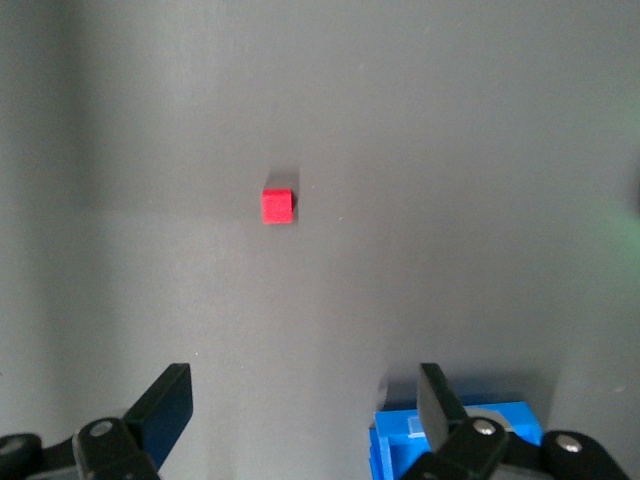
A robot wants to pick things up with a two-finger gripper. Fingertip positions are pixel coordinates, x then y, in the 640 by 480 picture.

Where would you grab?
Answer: [[256, 203], [298, 202]]

